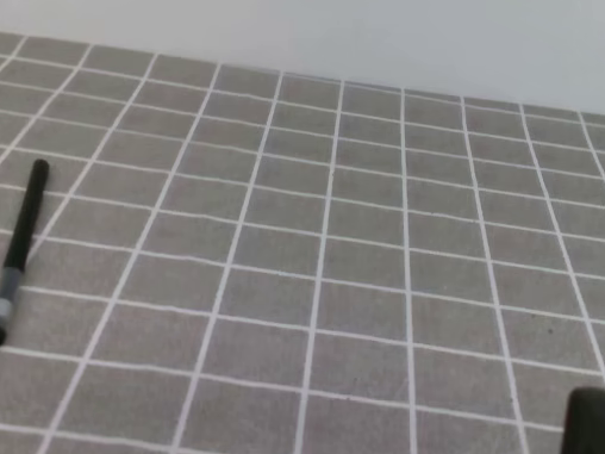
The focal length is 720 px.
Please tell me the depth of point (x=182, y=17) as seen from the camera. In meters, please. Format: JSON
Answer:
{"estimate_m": 0.553}
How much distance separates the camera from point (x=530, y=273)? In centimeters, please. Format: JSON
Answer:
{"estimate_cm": 41.0}
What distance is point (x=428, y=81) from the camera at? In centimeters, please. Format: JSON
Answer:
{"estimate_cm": 58.0}
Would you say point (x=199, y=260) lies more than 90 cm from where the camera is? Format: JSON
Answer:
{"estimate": false}
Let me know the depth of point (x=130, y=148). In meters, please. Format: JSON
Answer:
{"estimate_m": 0.460}
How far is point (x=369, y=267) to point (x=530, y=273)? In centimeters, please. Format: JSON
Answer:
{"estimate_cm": 9.4}
